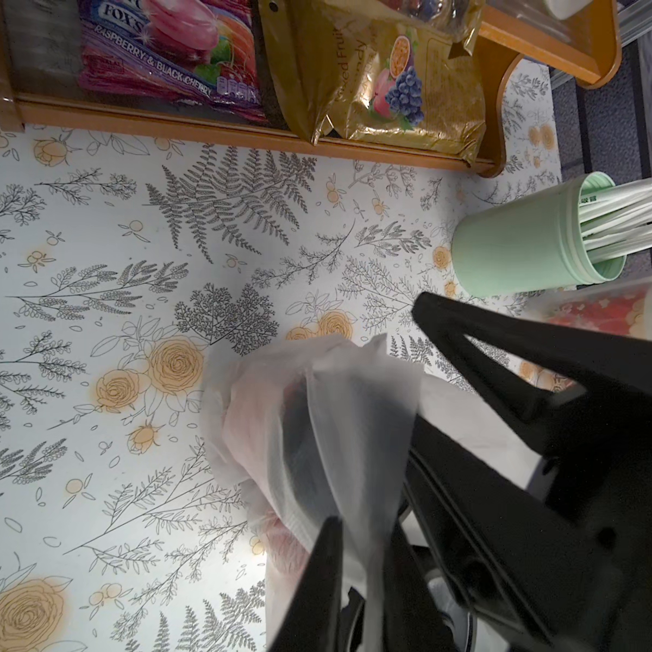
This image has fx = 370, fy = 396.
Depth-wise, along the approach, the green straw cup at pixel [519, 250] lies in front of the fingers by 32 cm.
